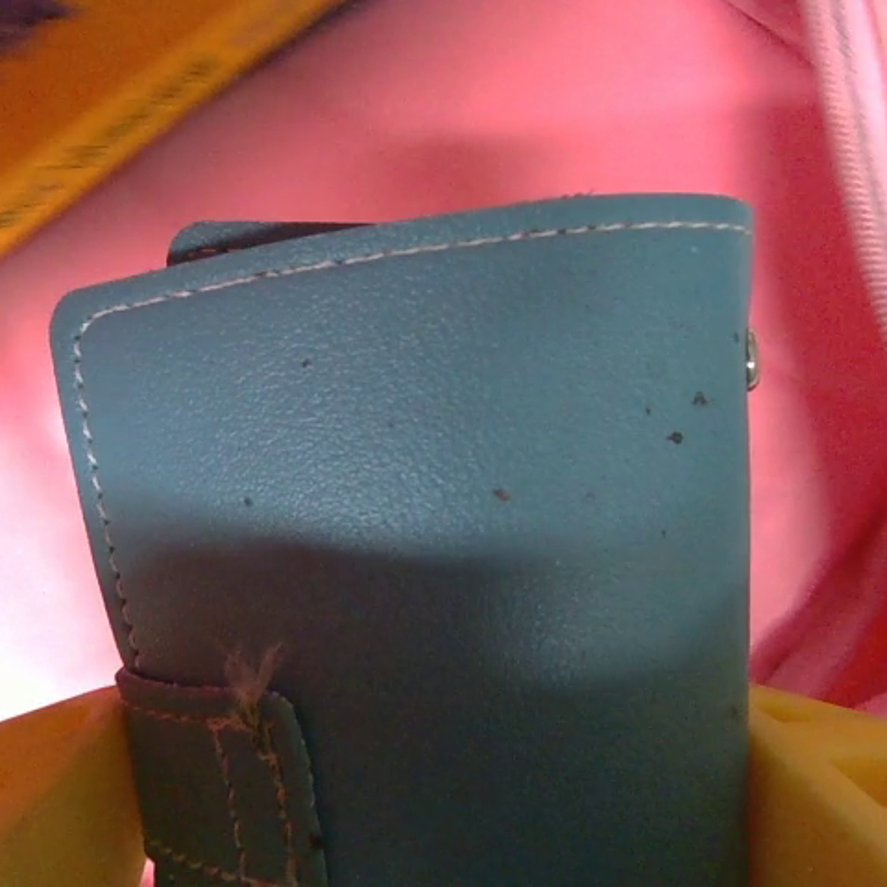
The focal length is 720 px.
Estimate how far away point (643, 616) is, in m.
0.065
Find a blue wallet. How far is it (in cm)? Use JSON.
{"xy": [427, 462], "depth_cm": 6.4}
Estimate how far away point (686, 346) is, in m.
0.063
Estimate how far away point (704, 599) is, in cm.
6.7
